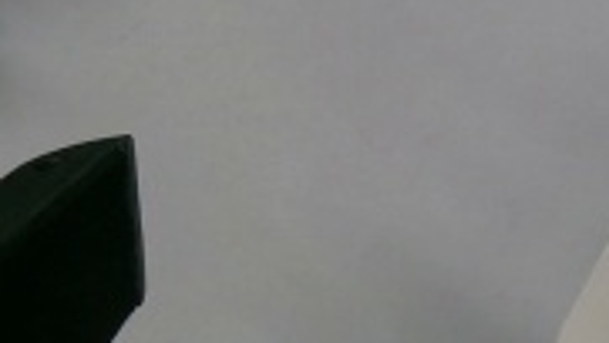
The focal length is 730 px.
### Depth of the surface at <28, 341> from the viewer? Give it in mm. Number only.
75

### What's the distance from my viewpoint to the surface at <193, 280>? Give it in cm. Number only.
22.0

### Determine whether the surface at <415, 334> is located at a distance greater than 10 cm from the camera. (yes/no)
yes

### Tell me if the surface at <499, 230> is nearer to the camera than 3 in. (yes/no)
no

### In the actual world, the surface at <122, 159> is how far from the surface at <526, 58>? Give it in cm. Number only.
15.3

